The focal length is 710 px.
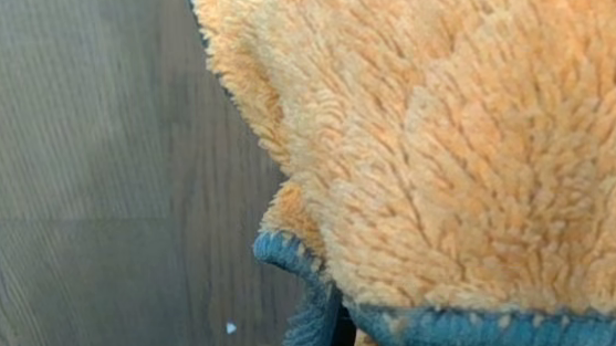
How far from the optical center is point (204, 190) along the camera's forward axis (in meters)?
0.476

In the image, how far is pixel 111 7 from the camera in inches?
17.66

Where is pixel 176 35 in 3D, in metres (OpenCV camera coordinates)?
(-0.078, -0.082, 0.448)

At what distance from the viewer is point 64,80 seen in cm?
46.6

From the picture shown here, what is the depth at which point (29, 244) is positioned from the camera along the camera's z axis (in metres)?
0.504

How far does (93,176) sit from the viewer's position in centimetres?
48.3

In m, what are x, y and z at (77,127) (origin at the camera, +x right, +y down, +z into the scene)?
(-0.146, -0.028, 0.474)

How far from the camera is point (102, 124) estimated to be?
471 millimetres

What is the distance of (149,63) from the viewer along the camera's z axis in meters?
0.455

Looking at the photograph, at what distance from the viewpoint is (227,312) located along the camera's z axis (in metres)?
0.500

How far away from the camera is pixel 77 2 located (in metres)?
0.451
